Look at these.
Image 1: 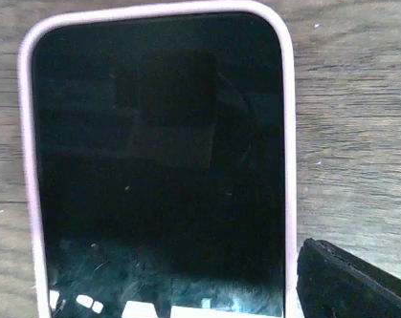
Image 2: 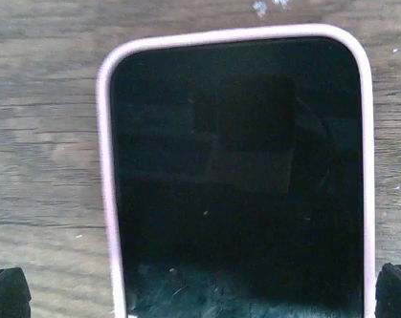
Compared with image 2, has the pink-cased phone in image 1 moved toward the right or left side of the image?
left
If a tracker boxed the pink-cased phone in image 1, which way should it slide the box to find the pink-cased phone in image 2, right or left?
right
